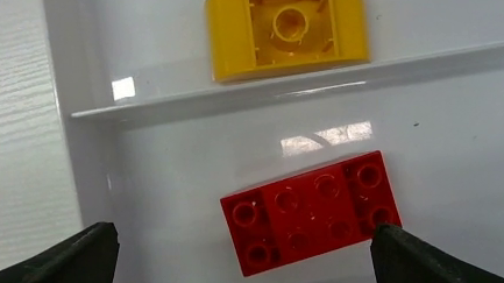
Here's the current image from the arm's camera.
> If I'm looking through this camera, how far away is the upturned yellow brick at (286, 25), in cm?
Depth: 17.0 centimeters.
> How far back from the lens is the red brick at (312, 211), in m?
About 0.172 meters.
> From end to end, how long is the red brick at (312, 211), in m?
About 0.062 meters, I think.
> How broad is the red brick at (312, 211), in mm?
It measures about 31 millimeters.
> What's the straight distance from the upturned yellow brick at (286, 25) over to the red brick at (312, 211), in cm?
Somewhere around 7.0 centimeters.
